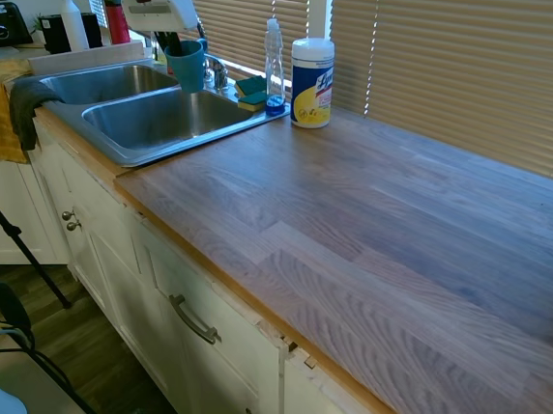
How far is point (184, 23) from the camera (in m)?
0.756
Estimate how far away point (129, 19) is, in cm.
85.1
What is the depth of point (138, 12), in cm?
81.5
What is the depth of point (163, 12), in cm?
76.9
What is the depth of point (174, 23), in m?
0.772
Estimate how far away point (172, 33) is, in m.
0.822
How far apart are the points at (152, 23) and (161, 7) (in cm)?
5.9
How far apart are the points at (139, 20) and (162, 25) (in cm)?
7.6
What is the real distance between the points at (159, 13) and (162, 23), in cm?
2.0
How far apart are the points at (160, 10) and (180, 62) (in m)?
0.124
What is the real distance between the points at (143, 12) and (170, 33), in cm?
6.9
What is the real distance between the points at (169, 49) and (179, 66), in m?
0.042
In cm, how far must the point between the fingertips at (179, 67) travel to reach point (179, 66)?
1.3
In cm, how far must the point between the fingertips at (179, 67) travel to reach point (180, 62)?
1.7
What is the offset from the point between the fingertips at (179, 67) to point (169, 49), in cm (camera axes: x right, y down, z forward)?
-1.1, -2.7, -4.0
